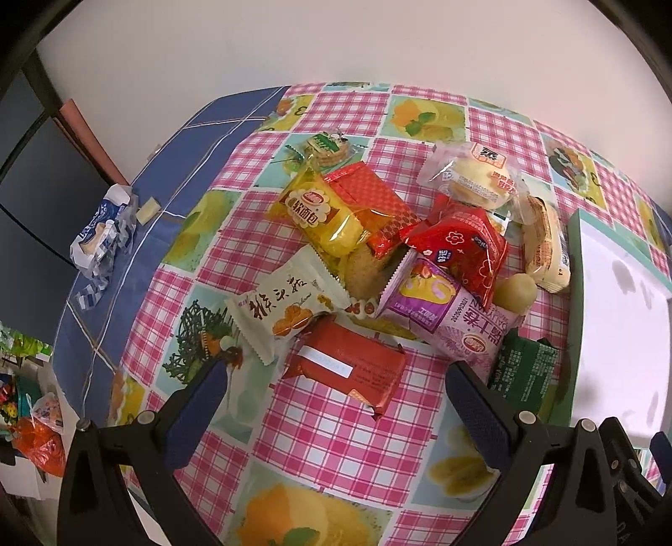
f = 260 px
<question>Report the depth value at the surface at x=164, y=110. In mm, please. Answer in JSON.</question>
<answer>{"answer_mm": 517}</answer>
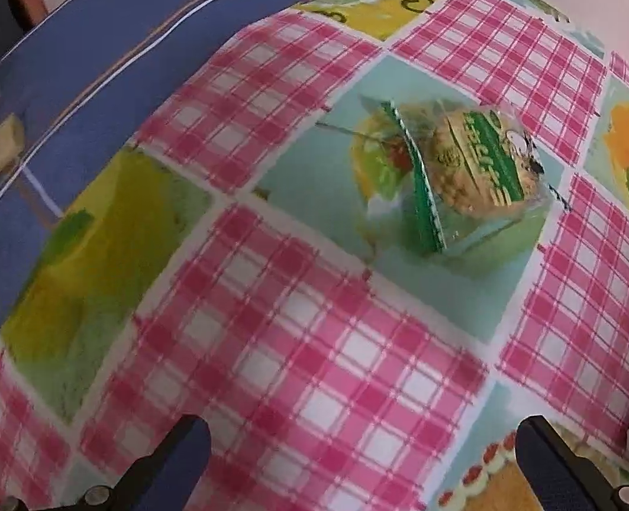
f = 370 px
<question>Report the depth value at the surface at x=625, y=239. In mm, please. Answer in JSON.</question>
<answer>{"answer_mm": 138}</answer>
